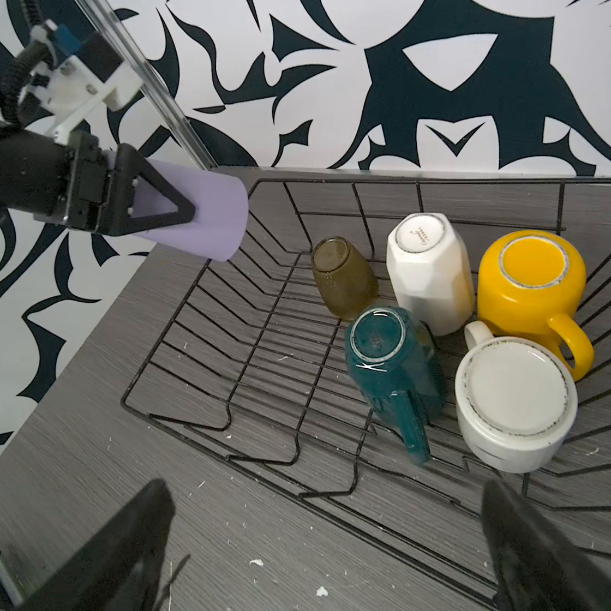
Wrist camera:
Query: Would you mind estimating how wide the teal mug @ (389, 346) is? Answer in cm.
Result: 6.8 centimeters
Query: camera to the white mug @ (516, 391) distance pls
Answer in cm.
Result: 27.1 centimeters
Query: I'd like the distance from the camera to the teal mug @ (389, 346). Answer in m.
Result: 0.293 meters
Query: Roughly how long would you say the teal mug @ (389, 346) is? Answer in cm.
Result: 12.1 centimeters
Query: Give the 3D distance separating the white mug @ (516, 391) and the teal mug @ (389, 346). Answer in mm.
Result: 98 millimeters
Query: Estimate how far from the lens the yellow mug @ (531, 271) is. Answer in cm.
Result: 29.8 centimeters
